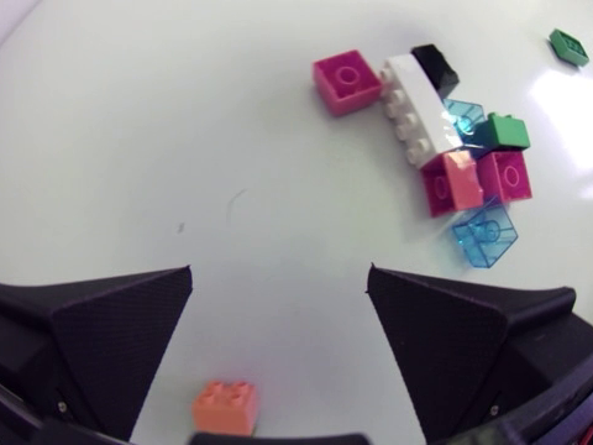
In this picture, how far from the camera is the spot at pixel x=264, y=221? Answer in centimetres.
16.2 cm.
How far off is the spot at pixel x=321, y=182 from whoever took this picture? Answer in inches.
Looks like 6.4 in.
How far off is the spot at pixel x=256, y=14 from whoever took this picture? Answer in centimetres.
I'd estimate 17.8 cm.
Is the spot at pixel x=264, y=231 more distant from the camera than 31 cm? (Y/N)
N
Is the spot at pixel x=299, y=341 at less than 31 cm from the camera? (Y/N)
Y
